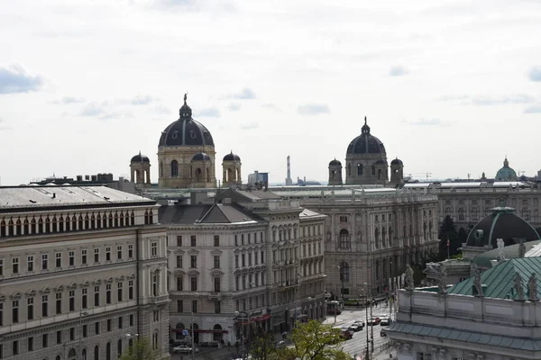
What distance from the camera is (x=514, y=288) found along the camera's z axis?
79.2 metres

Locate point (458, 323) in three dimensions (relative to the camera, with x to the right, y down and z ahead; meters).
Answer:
(12.68, 9.70, 79.75)

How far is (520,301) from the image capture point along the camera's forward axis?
7600 cm

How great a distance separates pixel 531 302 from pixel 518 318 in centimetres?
143

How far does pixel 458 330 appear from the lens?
7944cm

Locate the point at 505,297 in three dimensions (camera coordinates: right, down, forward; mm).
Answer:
(15714, 7872, 79125)

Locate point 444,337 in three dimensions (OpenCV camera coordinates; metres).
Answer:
(11.72, 10.57, 79.44)

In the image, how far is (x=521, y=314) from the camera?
249 feet

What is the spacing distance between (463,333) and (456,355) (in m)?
1.62

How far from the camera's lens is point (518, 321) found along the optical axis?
250ft

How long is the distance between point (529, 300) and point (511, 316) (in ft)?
5.15

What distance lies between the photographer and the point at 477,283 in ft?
258

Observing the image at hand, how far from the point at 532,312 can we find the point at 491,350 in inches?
142

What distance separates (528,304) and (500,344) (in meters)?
3.13

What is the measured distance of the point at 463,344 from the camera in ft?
257

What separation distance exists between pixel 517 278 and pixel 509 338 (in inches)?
154

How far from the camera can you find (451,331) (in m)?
79.8

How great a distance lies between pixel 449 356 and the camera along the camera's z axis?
79.8 meters
